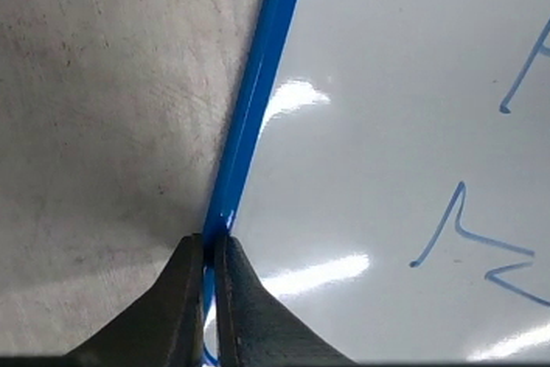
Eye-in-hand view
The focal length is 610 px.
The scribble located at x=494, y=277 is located 93 mm from the end effector's fingertips.
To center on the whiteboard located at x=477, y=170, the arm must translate right.
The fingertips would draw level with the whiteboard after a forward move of 20 mm.
